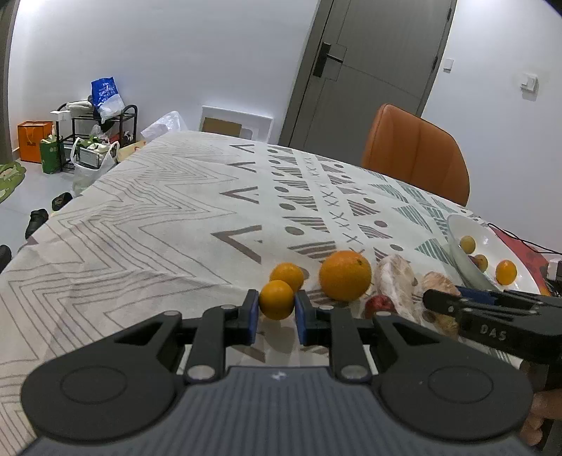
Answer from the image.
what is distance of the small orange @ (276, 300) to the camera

14.2cm.

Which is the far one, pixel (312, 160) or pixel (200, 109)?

Pixel (200, 109).

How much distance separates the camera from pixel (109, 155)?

120.1cm.

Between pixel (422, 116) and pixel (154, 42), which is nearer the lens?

Pixel (154, 42).

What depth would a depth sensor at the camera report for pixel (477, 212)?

96.9cm.

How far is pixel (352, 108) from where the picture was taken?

147.9cm.

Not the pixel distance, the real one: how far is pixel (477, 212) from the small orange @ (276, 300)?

126.1cm.

